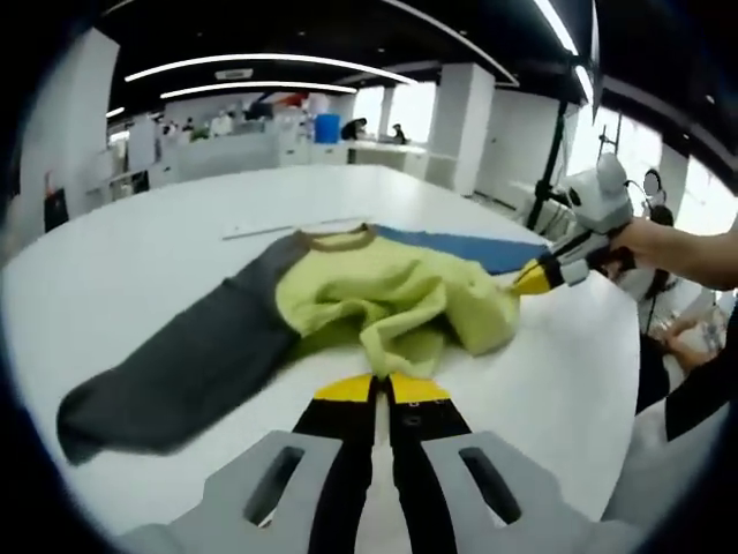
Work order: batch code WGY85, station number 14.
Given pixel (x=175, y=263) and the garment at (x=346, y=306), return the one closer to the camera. Should be the garment at (x=346, y=306).
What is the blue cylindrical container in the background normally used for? A container like that is normally used for holding things such as waste or supplies.
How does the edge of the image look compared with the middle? The corners are dark and the view is curved, as with a fisheye lens.
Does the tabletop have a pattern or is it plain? The tabletop is plain white with no obvious pattern.
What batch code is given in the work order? The batch code is WGY85.
